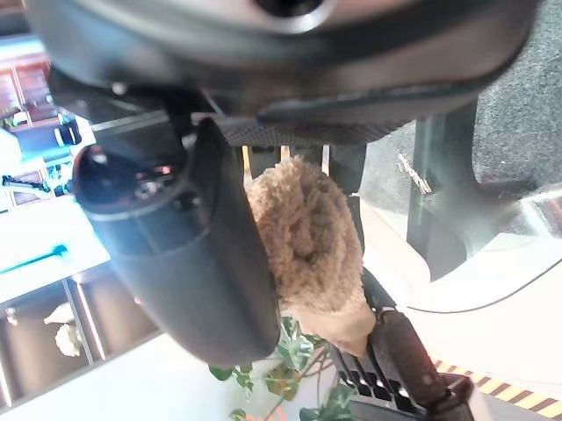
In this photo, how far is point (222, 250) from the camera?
71 mm

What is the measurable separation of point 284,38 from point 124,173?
44 mm

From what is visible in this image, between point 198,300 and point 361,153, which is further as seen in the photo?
point 361,153

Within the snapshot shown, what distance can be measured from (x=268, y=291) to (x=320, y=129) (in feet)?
0.180

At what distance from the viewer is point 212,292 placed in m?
0.073

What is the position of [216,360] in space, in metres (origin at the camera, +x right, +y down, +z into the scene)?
(-0.021, 0.048, 0.091)

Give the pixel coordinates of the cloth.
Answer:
[306, 237]

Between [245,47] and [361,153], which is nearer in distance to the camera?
[245,47]

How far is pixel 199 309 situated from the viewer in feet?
0.242

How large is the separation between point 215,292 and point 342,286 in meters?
0.054

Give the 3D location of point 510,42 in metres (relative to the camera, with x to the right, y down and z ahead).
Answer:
(0.040, -0.031, 0.045)

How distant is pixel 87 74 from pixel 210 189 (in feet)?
0.101

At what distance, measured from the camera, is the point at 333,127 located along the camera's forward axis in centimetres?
7.2

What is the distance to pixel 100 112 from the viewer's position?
53mm

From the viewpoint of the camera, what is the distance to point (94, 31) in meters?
0.042

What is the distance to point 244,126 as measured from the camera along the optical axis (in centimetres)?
7.3

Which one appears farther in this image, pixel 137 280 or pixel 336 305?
pixel 336 305

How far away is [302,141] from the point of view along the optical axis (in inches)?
3.39
